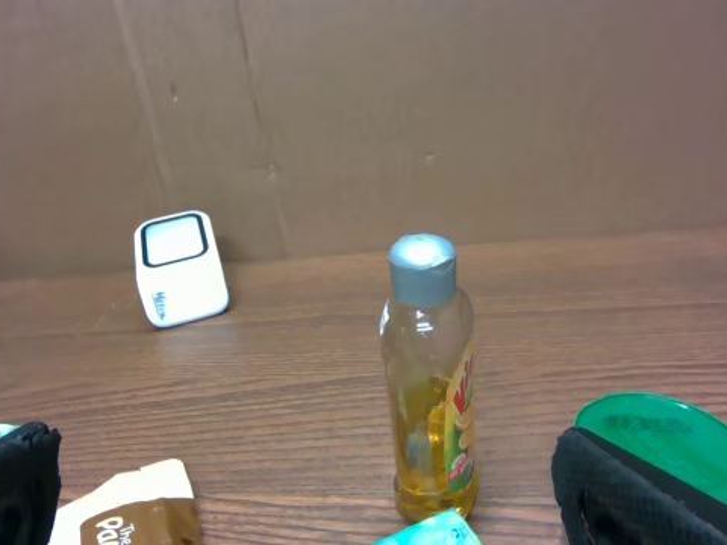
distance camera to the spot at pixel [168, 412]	0.39 m
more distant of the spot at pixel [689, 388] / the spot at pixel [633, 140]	The spot at pixel [633, 140]
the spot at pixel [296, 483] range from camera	0.32 m
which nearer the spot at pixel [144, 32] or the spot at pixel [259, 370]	The spot at pixel [259, 370]
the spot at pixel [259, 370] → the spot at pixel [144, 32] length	0.41 m
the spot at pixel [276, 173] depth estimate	0.60 m
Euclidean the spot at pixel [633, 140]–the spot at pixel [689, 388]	0.30 m
